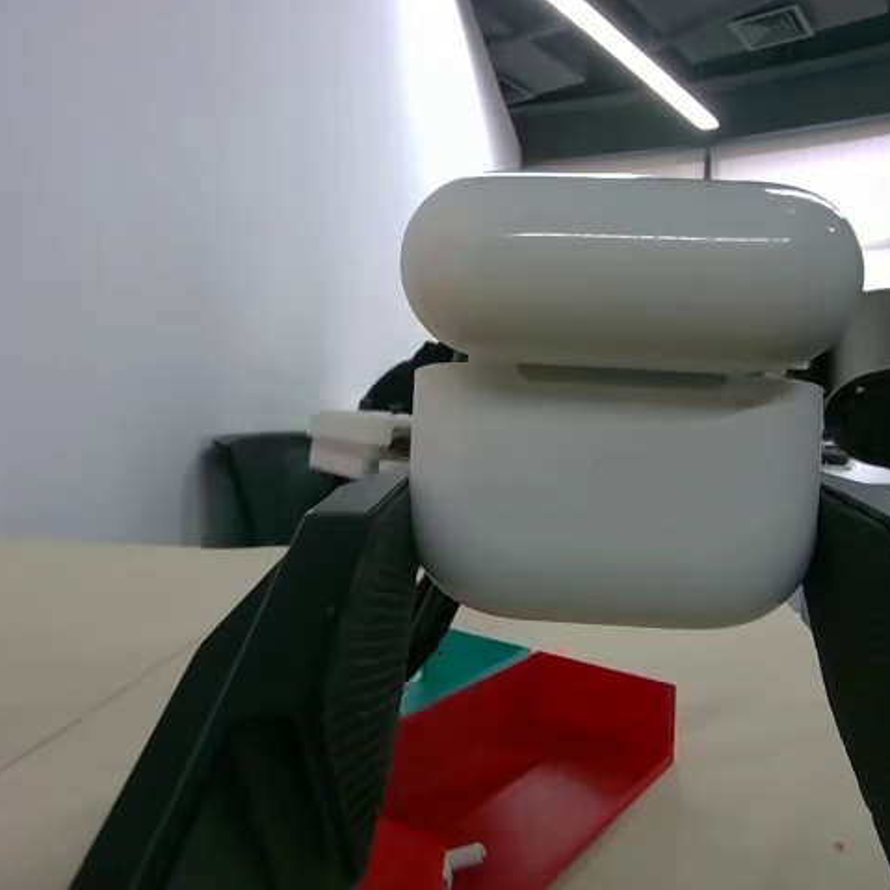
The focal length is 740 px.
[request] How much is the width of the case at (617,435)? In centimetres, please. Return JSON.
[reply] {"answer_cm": 4.9}
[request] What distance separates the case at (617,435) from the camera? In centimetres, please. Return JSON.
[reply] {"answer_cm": 8.6}
